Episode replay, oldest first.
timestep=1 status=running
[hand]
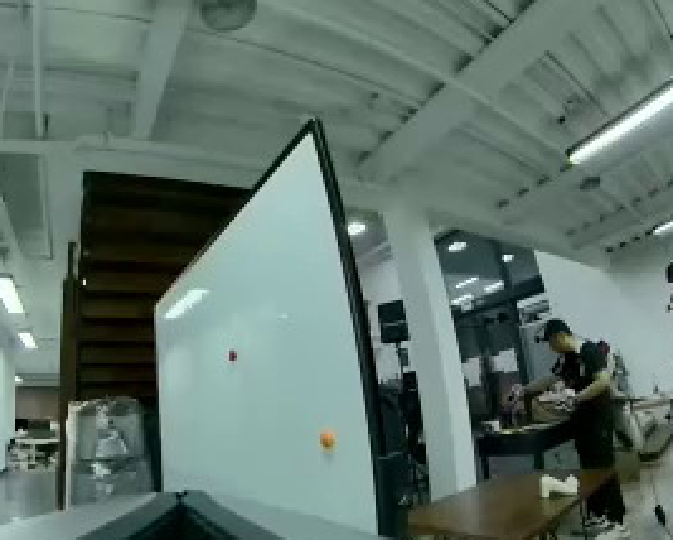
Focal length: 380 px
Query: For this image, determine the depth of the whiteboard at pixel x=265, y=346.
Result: 79 cm
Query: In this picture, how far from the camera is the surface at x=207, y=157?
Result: 210 cm
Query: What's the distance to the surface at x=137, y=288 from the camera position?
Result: 259 cm
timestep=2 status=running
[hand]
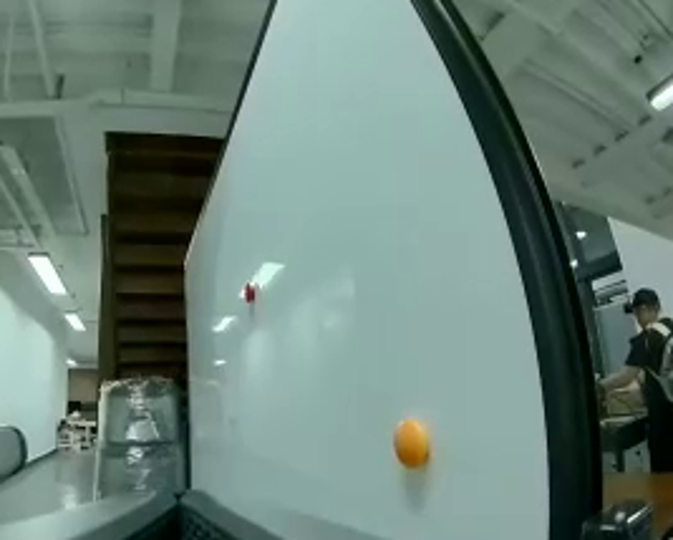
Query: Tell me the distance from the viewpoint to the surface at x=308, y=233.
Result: 46 cm
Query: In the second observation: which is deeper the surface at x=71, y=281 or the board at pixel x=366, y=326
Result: the surface at x=71, y=281
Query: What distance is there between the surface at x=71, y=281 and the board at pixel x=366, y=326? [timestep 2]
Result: 407 cm
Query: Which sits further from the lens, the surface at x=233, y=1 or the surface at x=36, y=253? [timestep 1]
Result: the surface at x=36, y=253
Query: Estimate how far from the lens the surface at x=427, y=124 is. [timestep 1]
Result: 253 cm
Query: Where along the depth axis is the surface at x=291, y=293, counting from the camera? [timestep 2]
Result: 49 cm
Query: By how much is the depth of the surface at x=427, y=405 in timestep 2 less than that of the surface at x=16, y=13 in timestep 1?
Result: 83 cm
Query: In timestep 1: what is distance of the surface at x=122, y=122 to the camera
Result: 195 cm
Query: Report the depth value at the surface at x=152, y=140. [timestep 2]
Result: 207 cm
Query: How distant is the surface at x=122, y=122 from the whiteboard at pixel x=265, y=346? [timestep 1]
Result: 191 cm
